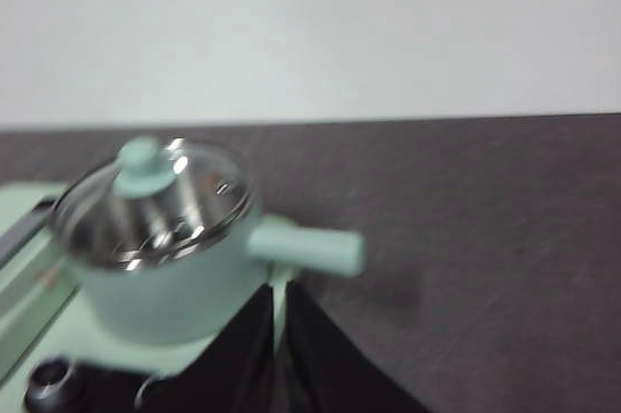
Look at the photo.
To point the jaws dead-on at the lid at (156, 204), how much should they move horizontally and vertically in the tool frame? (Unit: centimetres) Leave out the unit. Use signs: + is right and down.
(-9.0, 8.5)

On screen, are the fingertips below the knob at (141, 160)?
yes

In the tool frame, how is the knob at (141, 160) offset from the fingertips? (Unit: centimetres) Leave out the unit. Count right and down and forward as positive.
(-10.0, 5.2, 25.0)

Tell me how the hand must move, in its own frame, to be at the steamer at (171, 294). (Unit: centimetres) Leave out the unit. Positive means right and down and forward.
(-7.3, 13.2, 19.8)

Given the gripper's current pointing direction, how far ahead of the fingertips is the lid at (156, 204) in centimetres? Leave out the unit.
24.4

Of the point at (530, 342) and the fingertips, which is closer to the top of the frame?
the fingertips

